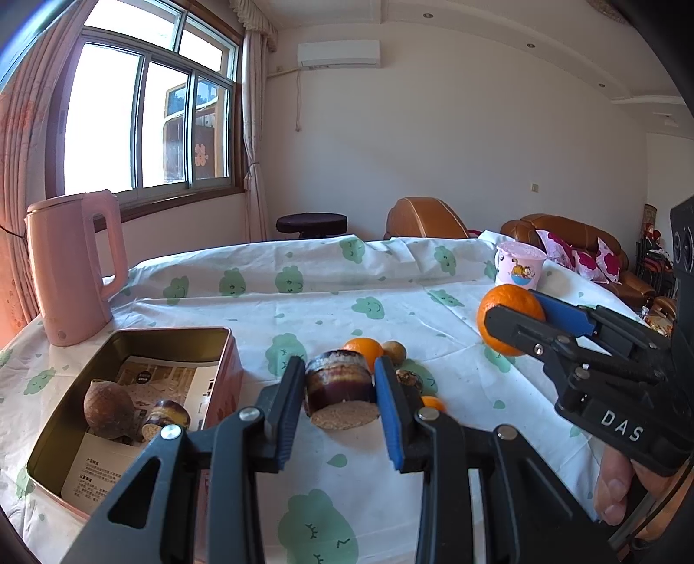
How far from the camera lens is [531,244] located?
193.0 centimetres

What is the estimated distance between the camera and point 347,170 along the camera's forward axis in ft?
7.56

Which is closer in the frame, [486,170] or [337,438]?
[337,438]

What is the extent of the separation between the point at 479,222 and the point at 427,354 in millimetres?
2617

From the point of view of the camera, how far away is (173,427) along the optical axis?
6.5 cm

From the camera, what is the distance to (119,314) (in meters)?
0.32

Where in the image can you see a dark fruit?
[410, 380]

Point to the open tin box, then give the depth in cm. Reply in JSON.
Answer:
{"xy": [130, 347], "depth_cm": 22.3}

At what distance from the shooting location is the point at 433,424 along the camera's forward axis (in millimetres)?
72

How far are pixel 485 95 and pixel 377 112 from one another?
1.19 meters

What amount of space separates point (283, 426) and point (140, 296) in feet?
1.38

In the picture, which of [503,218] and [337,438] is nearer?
[337,438]

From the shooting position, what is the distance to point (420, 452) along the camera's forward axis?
65 millimetres

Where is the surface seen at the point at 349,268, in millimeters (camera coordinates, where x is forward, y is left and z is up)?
(433, -16, 46)

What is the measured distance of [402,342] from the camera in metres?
0.29

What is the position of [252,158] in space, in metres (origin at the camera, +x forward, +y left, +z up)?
(2.003, 0.763, 1.209)

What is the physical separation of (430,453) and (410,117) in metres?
2.69

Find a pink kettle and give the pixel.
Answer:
(74, 265)

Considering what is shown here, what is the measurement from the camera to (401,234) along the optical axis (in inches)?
66.42

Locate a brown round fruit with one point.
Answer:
(109,410)

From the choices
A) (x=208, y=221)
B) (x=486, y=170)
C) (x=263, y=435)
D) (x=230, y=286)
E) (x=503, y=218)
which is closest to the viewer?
(x=263, y=435)

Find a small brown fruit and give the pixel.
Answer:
(394, 350)
